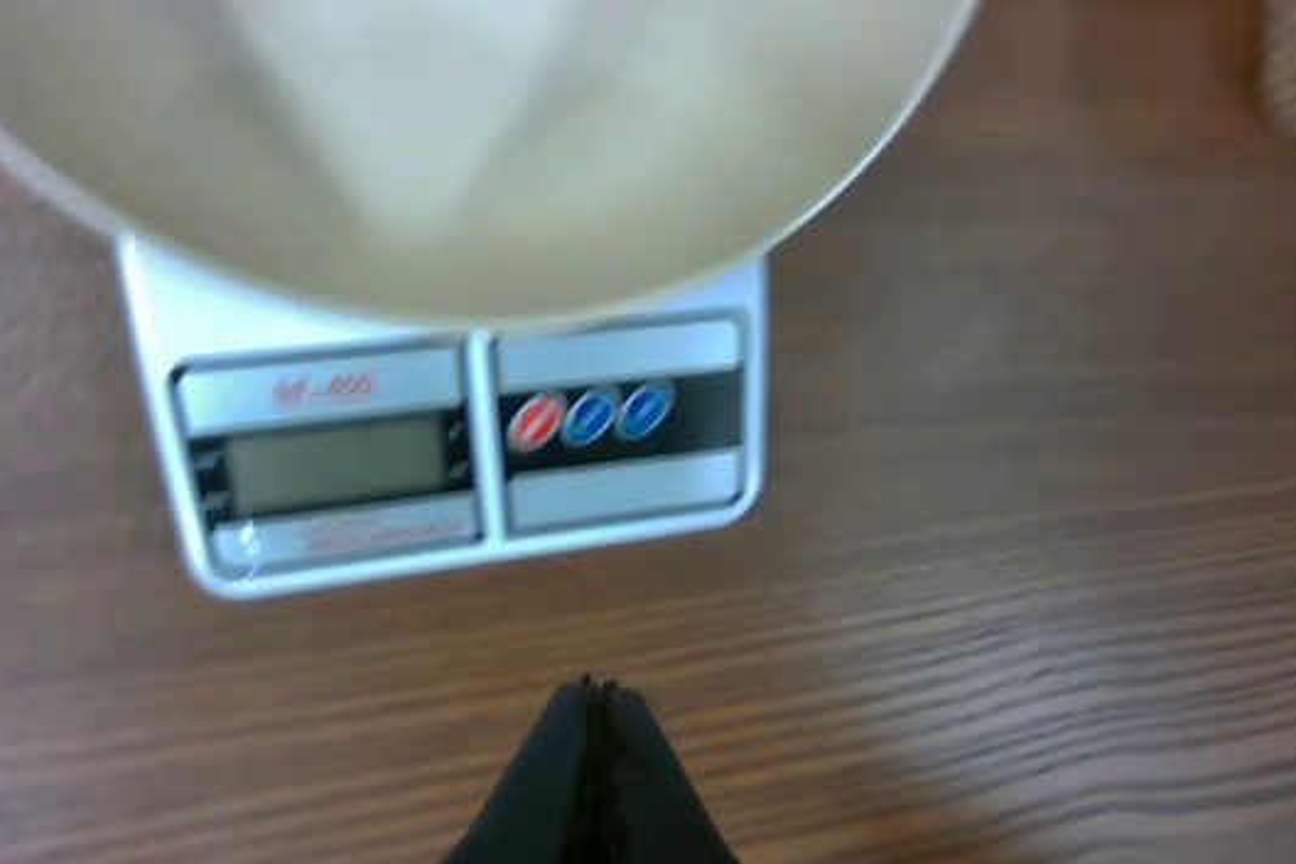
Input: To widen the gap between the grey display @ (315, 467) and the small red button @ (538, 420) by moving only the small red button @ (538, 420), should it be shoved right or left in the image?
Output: Right.
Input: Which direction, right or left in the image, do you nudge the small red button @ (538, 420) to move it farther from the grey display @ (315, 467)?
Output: Right.
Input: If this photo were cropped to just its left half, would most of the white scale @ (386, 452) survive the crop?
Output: Yes.
